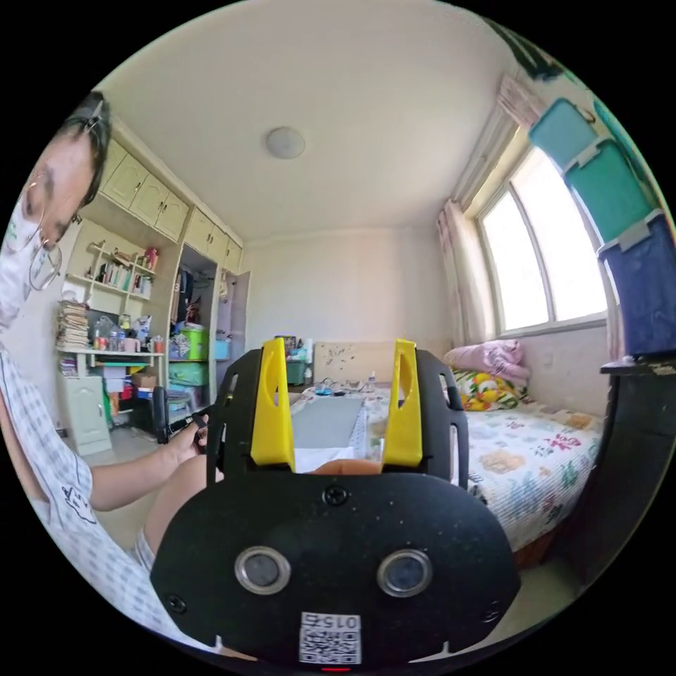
camera-nearest of point (391,176) and point (379,199) - point (391,176)
point (198,210) distance from point (379,199) - 3.71 m
distance to point (222,286) minus distance to point (492,455) - 3.25 m
